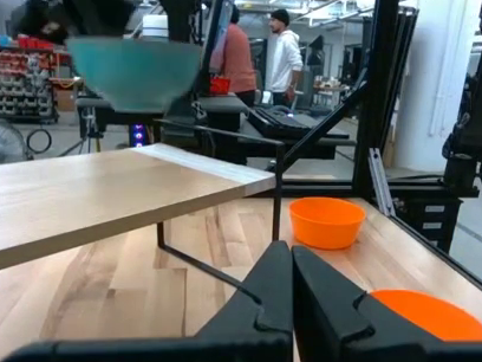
Query: The orange bowl seen at (325, 226), left or right of the fingertips, and how much?
Result: right by 8.0 cm
Query: In the direction the gripper is pointing, how far off is the orange bowl seen at (325, 226)?
Result: around 39.1 cm
